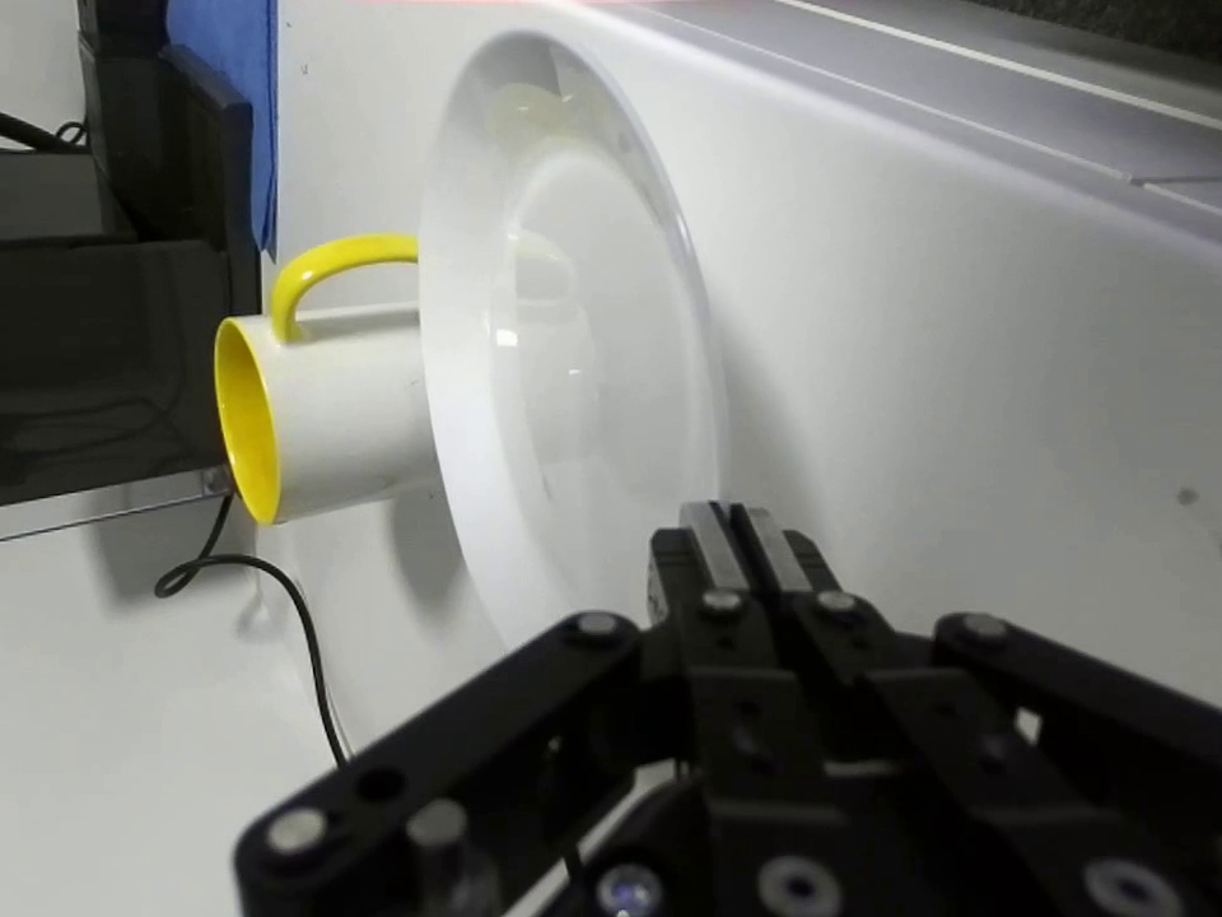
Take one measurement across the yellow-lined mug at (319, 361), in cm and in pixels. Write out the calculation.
Physical size: about 9.4 cm
Opposite edges: (310, 250), (333, 508)
Size in pixels = sqrt((333 - 310)^2 + (508 - 250)^2) = 259 px
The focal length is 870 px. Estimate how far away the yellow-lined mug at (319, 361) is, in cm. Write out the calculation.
Depth = focal length * physical size / size in pixels = 870 * 9.4 / 259 = 31.6 cm
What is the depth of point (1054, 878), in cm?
7.0
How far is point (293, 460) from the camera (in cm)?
30.9
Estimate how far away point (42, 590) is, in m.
0.80
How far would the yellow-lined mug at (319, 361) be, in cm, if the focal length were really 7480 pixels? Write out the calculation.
Depth = focal length * physical size / size in pixels = 7480 * 9.4 / 259 = 271.5 cm
